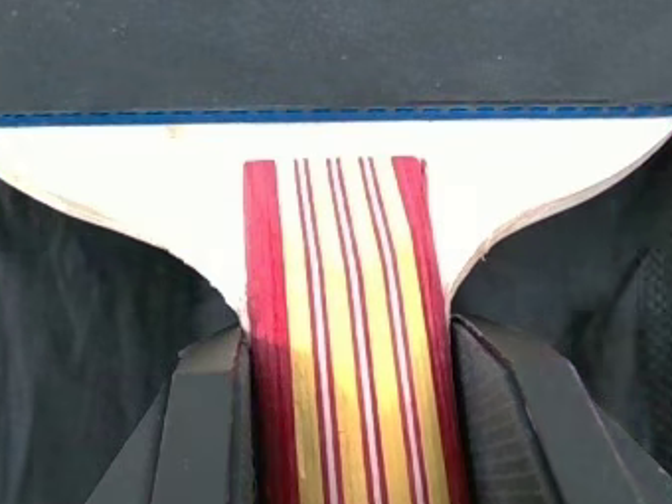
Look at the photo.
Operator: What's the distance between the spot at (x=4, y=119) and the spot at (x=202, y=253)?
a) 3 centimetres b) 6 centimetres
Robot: a)
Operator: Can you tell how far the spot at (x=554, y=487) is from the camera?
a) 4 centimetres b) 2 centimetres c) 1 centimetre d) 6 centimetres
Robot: d)
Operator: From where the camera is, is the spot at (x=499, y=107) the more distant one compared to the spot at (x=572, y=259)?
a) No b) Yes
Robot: a)
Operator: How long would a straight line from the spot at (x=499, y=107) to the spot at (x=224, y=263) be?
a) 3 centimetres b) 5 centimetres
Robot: b)
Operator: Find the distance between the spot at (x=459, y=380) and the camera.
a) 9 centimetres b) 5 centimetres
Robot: a)
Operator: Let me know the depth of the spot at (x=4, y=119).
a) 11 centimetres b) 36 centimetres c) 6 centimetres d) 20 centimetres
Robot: a)
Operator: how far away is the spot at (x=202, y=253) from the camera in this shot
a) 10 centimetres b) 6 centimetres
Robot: a)
